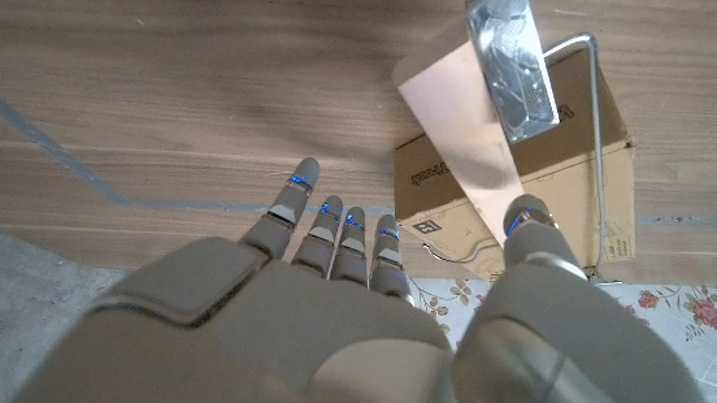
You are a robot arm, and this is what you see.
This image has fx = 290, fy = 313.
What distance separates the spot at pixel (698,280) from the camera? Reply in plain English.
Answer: The depth at the spot at pixel (698,280) is 58.6 centimeters.
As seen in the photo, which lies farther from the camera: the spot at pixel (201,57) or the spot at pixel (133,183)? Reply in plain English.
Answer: Of the spot at pixel (201,57) and the spot at pixel (133,183), the more distant from the viewpoint is the spot at pixel (133,183).
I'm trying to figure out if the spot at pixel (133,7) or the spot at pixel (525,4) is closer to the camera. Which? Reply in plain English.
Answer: Of the spot at pixel (525,4) and the spot at pixel (133,7), the one nearer the lens is the spot at pixel (525,4).
